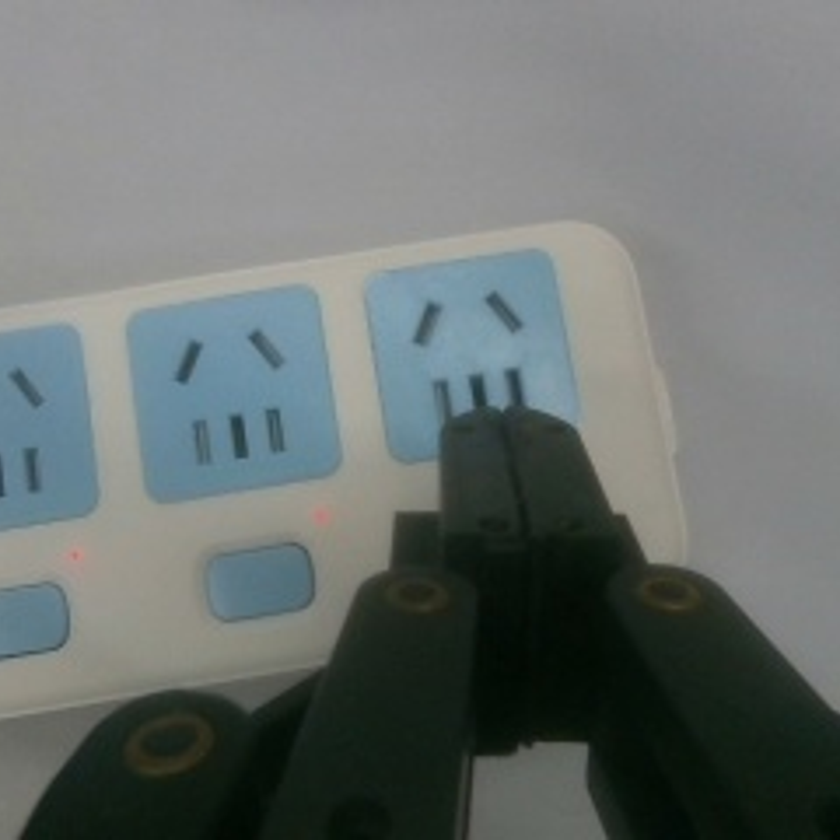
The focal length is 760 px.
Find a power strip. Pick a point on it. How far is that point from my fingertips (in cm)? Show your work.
Where the fingertips would meet: pixel (493, 464), depth ≈ 11.2 cm
Power strip: pixel (54, 498), depth ≈ 12.9 cm
Ahead = object depth - fingertip depth = 12.9 - 11.2 = 1.7 cm
Right of the fingertips ≈ -7.3 cm
Down from the fingertips ≈ 0.7 cm
Distance = √(ahead² + right² + down²) = √(1.7² + (-7.3)² + 0.7²) = 7.5 cm
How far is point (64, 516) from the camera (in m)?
0.13
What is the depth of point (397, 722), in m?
0.06
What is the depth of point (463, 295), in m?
0.13
